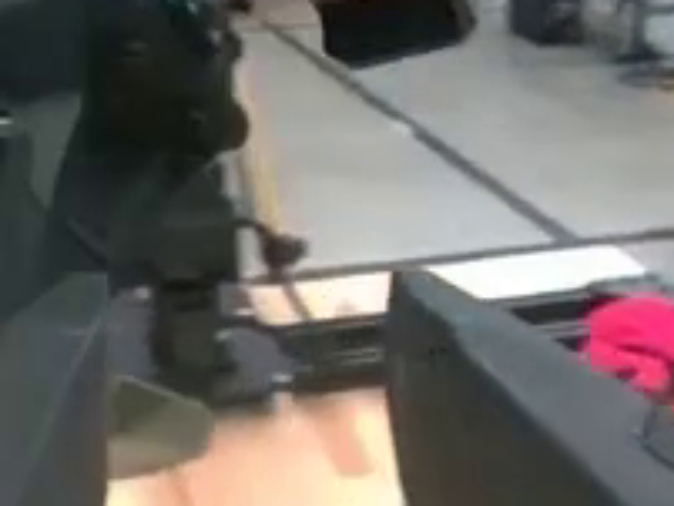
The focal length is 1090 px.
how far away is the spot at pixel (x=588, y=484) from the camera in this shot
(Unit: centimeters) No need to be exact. I'd estimate 7 cm.
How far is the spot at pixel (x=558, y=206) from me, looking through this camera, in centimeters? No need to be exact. Approximately 358 cm.
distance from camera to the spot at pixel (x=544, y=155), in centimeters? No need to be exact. The camera is 405 cm from the spot at pixel (x=544, y=155).
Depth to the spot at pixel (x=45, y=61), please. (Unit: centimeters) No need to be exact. Its depth is about 20 cm.
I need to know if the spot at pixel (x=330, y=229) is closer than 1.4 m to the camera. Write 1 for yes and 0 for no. 0
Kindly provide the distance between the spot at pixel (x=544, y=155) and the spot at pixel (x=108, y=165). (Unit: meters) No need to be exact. 3.93 m or so.
